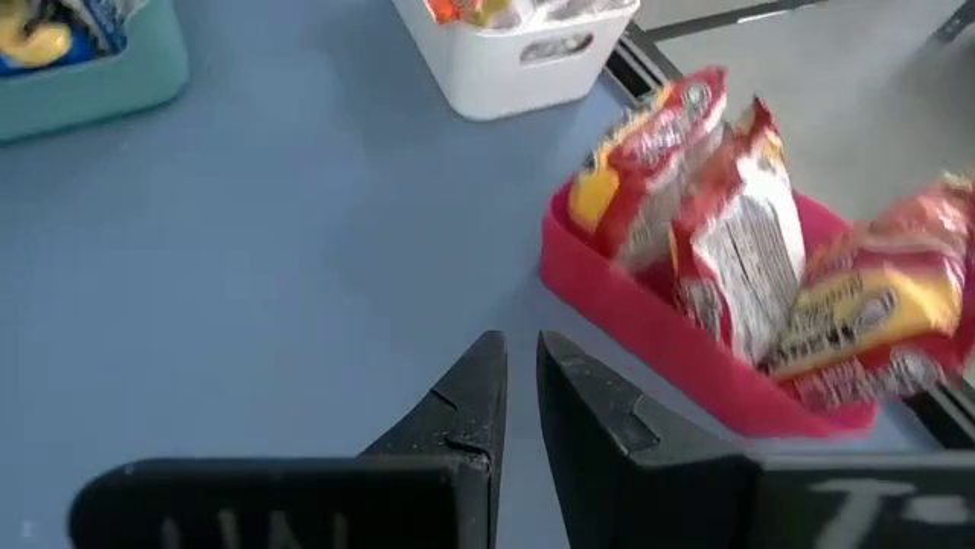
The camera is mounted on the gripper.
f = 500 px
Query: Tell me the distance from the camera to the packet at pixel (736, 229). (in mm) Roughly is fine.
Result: 227
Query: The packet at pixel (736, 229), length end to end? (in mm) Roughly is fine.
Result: 115
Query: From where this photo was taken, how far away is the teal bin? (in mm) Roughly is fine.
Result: 294
